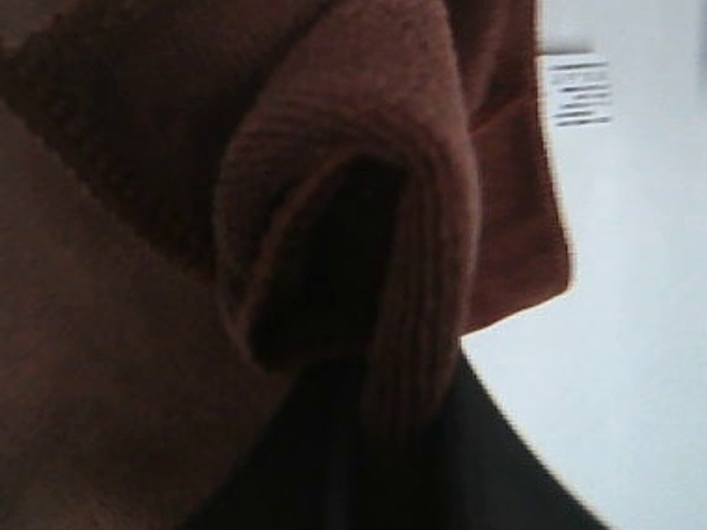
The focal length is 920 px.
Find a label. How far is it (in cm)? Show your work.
Position in the image: (577, 90)
Opposite edges: (572, 49), (582, 124)
Size in the image = sqrt((582 - 572)^2 + (124 - 49)^2) = 76 px
Real size ≈ 2.6 cm
Depth = focal length * real size / size in the image = 920 * 2.6 / 76 = 31.5 cm
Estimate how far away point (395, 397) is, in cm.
9.6
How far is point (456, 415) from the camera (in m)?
0.094
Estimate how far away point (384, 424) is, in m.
0.097
